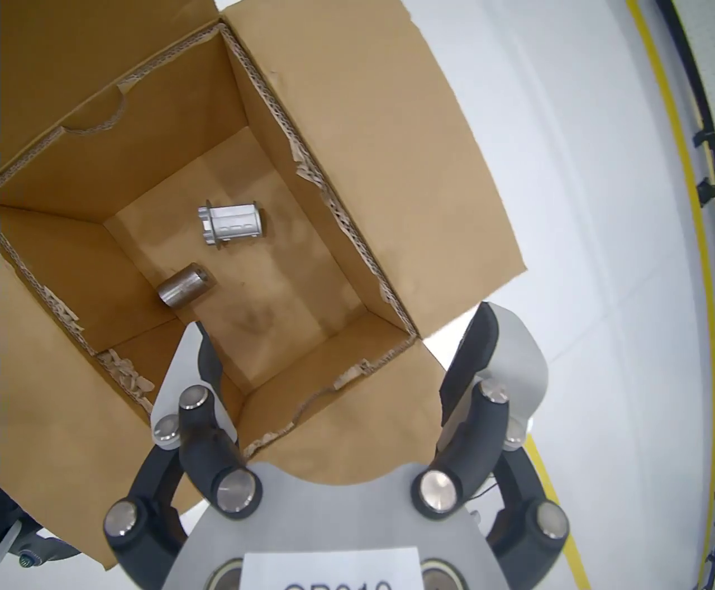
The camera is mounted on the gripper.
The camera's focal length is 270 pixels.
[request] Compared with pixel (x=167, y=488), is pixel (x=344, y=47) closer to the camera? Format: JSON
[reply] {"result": false}
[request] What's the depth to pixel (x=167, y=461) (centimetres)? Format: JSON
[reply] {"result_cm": 7.8}
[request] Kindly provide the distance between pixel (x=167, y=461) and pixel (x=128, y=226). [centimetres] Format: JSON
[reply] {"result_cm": 35.0}
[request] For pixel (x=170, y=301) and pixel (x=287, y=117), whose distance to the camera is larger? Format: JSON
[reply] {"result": "pixel (x=170, y=301)"}
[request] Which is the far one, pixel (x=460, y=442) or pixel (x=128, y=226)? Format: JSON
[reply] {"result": "pixel (x=128, y=226)"}
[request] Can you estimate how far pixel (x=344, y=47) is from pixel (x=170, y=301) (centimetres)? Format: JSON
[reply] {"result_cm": 30.8}
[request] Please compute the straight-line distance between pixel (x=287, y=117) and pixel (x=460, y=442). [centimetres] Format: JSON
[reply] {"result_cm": 23.0}
